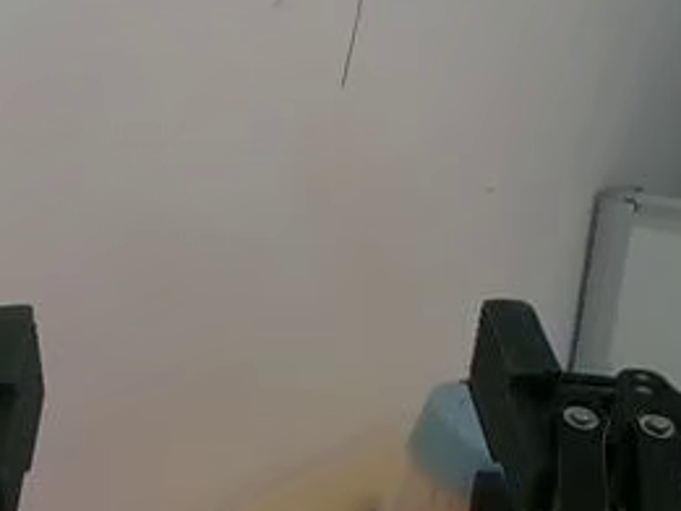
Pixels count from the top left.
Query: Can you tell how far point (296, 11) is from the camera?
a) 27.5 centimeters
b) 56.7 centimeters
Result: b)
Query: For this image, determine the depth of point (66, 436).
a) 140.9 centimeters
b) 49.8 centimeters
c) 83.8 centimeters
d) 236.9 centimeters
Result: b)
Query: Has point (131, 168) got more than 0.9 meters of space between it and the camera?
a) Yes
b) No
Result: b)
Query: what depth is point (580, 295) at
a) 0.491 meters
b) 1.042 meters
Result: b)
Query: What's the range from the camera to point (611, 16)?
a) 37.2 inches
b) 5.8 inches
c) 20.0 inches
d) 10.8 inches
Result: a)
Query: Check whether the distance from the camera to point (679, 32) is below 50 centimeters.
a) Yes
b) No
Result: b)
